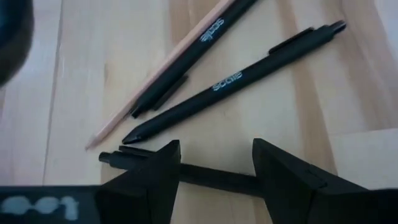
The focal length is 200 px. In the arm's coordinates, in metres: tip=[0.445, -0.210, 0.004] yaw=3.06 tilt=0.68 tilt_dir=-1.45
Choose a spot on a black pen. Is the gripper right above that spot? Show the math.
Black pen: at (211, 176)
Where the gripper would land: (219, 150)
Gap right in the picture ≈ -0.004 m
Gap up in the picture ≈ -0.014 m
Picture right, in the arm's axes = (cos(yaw), sin(yaw)) = (cos(3.06), sin(3.06)) = (-0.997, 0.082)
Picture up, in the arm's axes = (-sin(yaw), cos(yaw)) = (-0.082, -0.997)
Move = gap right × picture right + gap up × picture up = -0.004 × (-0.997, 0.082) + (-0.014) × (-0.082, -0.997) = (0.005, 0.014) m
Goal = tip + move = (0.445, -0.210) + (0.005, 0.014) = (0.450, -0.196) m
Length of the move = √(0.005² + 0.014²) = 0.015 m
Lined up (within 0.02 m)? 0.015 < 0.02, so yes
